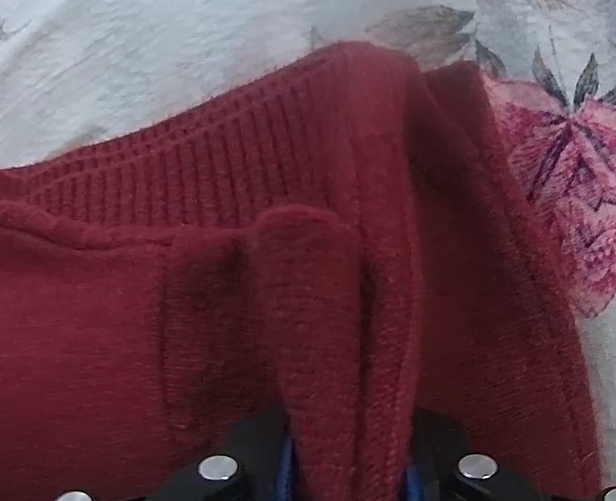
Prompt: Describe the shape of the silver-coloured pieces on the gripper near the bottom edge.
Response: They look round, like small discs.

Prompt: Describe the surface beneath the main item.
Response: It is a pale fabric with a floral print.

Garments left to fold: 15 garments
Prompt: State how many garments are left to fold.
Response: 15 garments

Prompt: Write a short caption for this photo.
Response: Gripper holding knitted fabric

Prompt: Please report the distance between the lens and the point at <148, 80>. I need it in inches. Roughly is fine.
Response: 8

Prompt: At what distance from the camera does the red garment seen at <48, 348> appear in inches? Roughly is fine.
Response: 6

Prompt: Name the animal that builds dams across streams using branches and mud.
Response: Beaver

